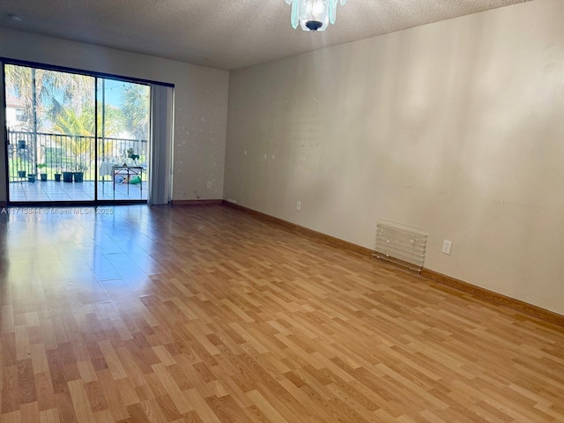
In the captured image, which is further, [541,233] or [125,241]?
[125,241]

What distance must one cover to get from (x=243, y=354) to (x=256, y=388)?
293 mm

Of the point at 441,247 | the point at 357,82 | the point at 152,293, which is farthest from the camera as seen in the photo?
the point at 357,82

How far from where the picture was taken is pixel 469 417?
5.43 feet

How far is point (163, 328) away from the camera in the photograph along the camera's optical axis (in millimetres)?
2234

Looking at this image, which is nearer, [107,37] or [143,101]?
[107,37]

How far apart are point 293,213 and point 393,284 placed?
2200 millimetres

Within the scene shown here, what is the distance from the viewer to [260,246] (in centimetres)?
428

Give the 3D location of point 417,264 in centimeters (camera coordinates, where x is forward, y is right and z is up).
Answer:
(368, 135, -53)

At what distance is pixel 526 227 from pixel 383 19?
2248 millimetres

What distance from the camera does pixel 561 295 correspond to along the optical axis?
2711mm

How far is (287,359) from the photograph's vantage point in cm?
201

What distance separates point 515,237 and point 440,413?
74.1 inches

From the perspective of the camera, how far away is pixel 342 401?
66.7 inches

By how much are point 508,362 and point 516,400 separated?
390 millimetres

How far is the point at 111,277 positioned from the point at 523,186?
3.36m

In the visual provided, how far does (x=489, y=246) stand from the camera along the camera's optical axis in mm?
3123

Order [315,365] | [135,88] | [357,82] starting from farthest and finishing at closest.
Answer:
[135,88] > [357,82] > [315,365]

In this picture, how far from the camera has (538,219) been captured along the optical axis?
112 inches

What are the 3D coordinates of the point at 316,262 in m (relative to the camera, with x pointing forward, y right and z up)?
(3.84, 0.36, -0.53)

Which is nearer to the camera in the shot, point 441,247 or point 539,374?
point 539,374

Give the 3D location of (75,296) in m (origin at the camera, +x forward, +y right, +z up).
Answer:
(2.58, -1.44, -0.59)

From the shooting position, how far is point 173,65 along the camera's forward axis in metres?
6.11
